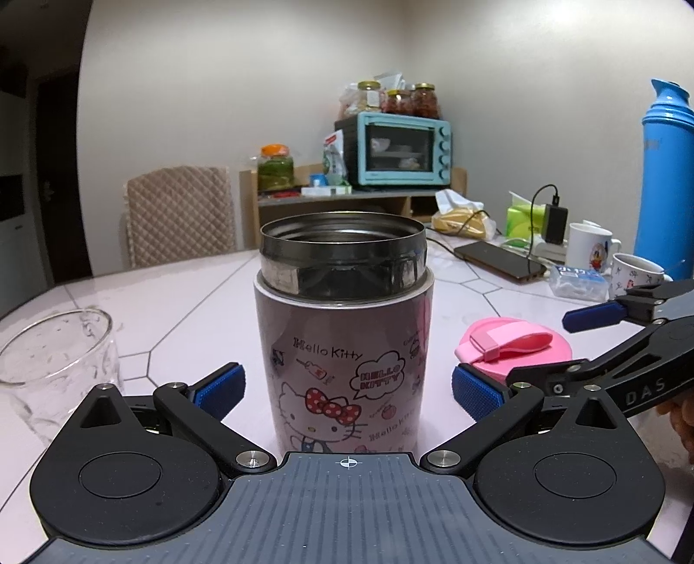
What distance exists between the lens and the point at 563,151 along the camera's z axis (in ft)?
2.730

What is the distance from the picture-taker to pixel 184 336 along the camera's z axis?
30.9 cm

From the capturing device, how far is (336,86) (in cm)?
128.7

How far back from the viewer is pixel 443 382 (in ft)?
0.790

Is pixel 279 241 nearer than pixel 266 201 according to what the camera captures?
Yes

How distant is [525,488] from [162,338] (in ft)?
1.135

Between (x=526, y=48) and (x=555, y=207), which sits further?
(x=526, y=48)

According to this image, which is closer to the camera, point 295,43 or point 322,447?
point 322,447

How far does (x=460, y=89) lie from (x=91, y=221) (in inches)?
65.97

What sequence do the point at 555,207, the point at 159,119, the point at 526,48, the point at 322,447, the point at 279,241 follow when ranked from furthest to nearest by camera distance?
the point at 159,119 > the point at 526,48 > the point at 555,207 > the point at 322,447 > the point at 279,241

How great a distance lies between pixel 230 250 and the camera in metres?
1.194

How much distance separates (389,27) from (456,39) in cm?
40.7

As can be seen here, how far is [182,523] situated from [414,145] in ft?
4.614

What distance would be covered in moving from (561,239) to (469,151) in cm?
86.9

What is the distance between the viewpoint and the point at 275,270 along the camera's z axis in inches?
4.95

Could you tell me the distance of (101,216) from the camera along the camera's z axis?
3.463 ft

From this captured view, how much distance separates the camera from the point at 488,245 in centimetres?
55.3

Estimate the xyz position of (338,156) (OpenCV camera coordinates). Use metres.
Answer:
(-0.042, -0.501, 1.188)

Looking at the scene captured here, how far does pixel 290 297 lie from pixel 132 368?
229 millimetres

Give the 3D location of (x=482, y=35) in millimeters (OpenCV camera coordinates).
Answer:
(542, -1032, 955)

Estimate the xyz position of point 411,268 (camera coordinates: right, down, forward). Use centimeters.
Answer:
(2.5, -0.8, 13.0)

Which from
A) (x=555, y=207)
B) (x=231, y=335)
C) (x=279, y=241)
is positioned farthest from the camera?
(x=555, y=207)

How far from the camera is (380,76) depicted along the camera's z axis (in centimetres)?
130.8
